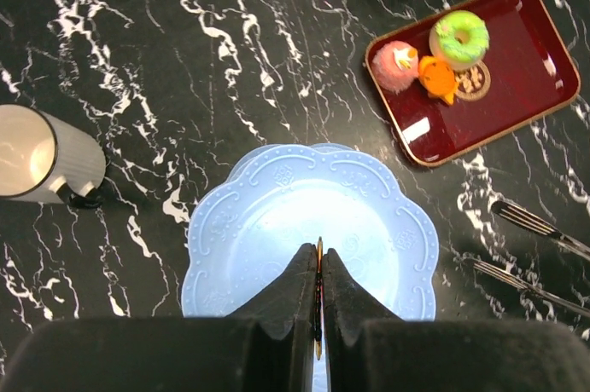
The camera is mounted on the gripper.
width of the small orange toy	0.052 m
the dark red tray at (441,129) → the green toy donut at (458,36) length	0.112 m
the green toy donut camera range	0.438 m
